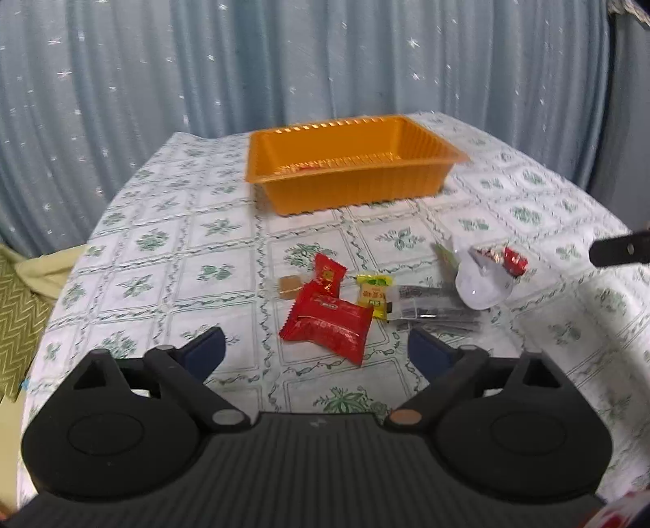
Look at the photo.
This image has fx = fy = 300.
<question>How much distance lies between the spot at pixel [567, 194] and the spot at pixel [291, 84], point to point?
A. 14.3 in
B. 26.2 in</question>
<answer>B</answer>
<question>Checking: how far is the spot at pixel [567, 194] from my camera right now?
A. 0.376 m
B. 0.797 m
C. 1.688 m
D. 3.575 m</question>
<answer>A</answer>
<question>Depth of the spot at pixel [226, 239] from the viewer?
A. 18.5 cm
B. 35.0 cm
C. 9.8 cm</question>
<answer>B</answer>
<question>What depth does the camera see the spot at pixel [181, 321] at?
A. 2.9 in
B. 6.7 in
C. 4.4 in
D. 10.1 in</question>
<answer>D</answer>
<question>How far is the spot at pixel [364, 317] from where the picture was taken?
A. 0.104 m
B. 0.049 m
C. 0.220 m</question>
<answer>C</answer>
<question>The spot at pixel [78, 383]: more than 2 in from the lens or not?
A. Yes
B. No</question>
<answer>A</answer>
